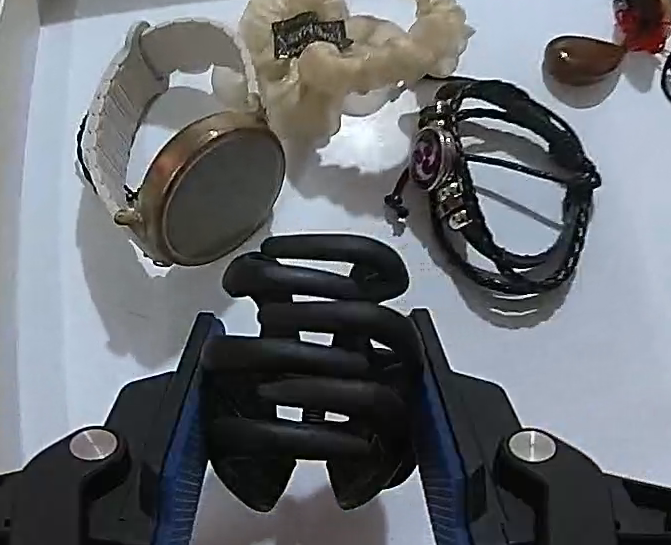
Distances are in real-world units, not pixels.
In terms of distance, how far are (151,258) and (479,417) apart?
0.106 m

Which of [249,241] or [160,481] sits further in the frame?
[249,241]

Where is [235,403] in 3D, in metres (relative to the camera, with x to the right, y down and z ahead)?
(-0.016, 0.021, 0.097)

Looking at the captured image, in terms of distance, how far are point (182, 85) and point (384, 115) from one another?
0.232ft

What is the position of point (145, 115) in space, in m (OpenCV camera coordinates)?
(-0.063, -0.051, 0.194)

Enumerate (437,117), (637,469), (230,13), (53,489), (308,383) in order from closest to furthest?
(53,489) → (308,383) → (637,469) → (437,117) → (230,13)

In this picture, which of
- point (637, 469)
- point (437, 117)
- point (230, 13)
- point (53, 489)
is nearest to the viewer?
point (53, 489)

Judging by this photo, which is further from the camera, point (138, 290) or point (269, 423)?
point (138, 290)

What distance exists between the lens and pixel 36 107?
0.637 ft

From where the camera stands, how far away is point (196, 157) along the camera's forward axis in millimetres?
142

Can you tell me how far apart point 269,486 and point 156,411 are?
1.12 inches

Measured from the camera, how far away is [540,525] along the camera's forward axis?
0.068 metres

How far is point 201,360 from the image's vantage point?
9.8 cm

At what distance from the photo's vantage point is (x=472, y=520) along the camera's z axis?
0.071m

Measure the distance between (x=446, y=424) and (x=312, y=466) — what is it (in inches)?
3.05

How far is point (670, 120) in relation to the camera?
0.216m

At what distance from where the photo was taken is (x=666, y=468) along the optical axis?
0.159 metres

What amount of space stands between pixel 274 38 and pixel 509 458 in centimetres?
16.1

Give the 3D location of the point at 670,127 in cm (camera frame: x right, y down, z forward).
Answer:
(13.4, -5.3, 21.5)

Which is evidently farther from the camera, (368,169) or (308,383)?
(368,169)

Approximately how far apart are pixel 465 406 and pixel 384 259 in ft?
0.104

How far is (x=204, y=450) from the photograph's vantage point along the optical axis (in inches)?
3.70

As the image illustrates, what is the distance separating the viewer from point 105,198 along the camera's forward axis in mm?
163
